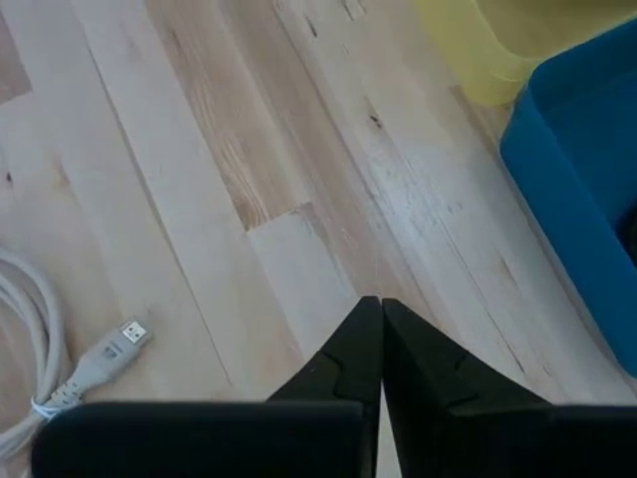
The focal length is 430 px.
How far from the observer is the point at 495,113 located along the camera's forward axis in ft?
0.884

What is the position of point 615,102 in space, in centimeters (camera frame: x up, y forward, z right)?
(8.7, 26.3, 18.9)

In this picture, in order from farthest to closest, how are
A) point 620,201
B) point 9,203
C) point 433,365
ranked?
1. point 9,203
2. point 620,201
3. point 433,365

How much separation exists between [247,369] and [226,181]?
114 mm

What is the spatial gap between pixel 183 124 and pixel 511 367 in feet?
0.817

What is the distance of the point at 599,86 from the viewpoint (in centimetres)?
26.4

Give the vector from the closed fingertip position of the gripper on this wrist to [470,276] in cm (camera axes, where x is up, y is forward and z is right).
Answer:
(-0.3, 14.5, 7.4)

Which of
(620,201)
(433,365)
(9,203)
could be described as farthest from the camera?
(9,203)

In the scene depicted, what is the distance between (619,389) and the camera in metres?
0.237

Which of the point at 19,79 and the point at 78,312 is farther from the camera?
the point at 19,79

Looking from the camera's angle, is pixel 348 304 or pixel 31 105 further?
pixel 31 105

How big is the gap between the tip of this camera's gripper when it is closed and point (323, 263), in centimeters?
15.2

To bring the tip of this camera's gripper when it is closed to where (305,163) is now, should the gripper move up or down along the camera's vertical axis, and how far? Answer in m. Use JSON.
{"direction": "up", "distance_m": 0.066}

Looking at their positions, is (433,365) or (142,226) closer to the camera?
(433,365)

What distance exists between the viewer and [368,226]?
0.859 ft

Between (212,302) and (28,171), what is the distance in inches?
5.74

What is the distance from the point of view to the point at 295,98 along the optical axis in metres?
0.279

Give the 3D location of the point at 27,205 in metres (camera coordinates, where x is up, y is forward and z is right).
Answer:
(0.021, 0.277, -0.181)

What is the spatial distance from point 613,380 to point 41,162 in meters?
0.371

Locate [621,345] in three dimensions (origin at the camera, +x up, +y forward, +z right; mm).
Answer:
(-58, 224, 165)

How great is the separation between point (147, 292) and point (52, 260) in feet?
0.208

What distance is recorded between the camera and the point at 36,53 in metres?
0.295

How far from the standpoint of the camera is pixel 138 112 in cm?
28.4

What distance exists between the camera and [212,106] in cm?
28.1

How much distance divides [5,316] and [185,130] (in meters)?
0.154

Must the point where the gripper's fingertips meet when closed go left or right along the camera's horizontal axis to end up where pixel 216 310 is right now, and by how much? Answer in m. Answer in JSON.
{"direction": "left", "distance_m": 0.076}

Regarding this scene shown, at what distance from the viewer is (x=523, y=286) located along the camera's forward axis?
25.0 centimetres
